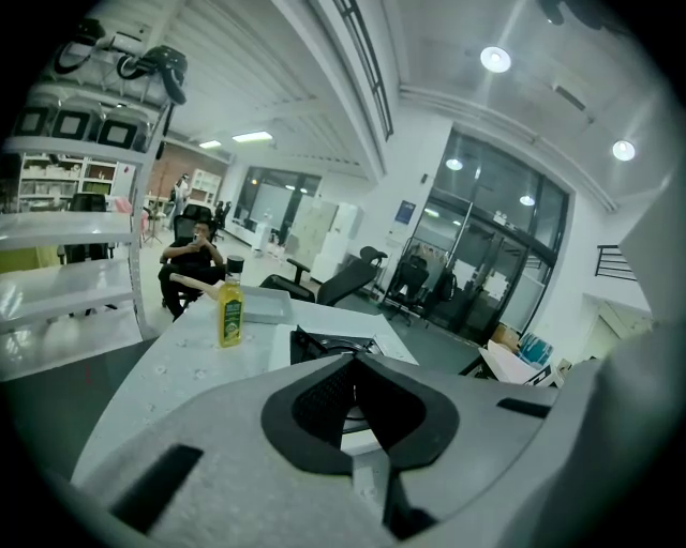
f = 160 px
depth to pixel 408,217: 304 centimetres.
pixel 428,336 z-depth: 261 centimetres.
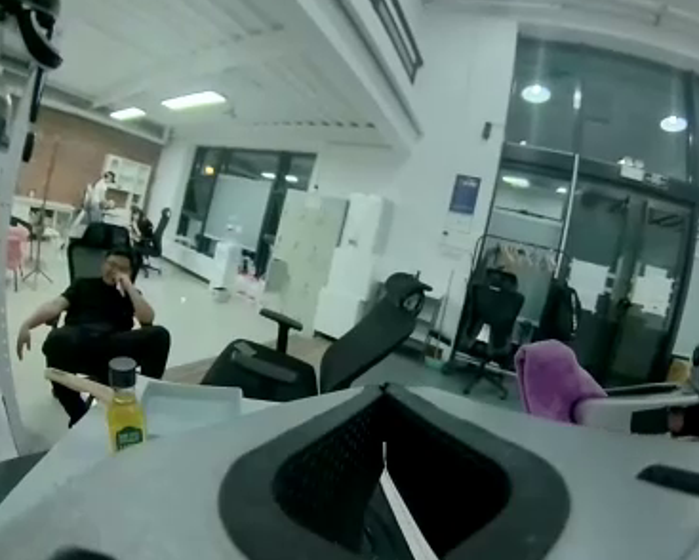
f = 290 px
depth to pixel 120,349: 132 centimetres.
pixel 509,73 z-depth: 270 centimetres.
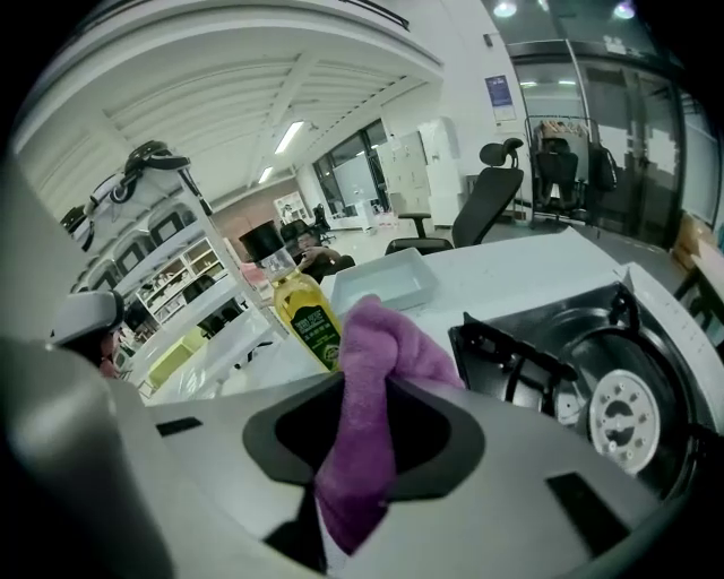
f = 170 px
depth to pixel 378,143: 311 centimetres.
pixel 513,216 z-depth: 194 centimetres.
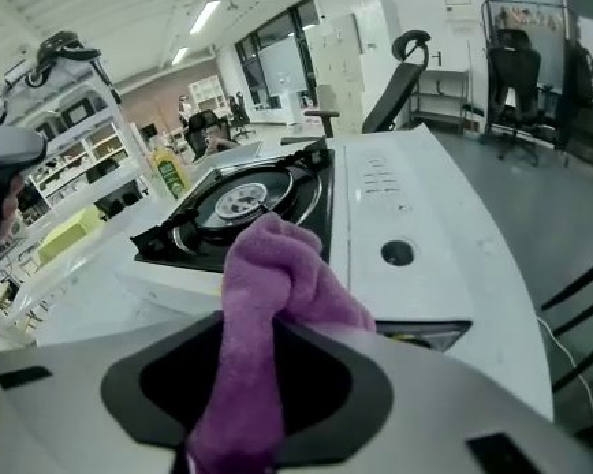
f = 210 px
depth to pixel 135,261: 19 centimetres.
pixel 209,179 z-depth: 32 centimetres.
